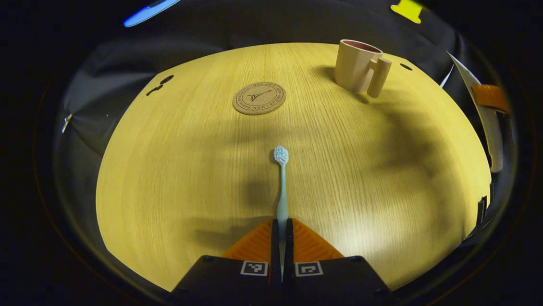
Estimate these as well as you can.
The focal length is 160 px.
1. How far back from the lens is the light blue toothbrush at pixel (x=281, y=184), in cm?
15.5 cm
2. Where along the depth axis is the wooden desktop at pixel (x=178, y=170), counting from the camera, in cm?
18.4 cm
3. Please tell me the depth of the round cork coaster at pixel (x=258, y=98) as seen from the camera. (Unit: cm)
23.3 cm
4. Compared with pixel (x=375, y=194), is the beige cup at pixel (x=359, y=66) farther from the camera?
Yes
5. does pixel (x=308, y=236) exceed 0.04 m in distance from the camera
Yes
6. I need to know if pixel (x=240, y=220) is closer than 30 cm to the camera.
Yes
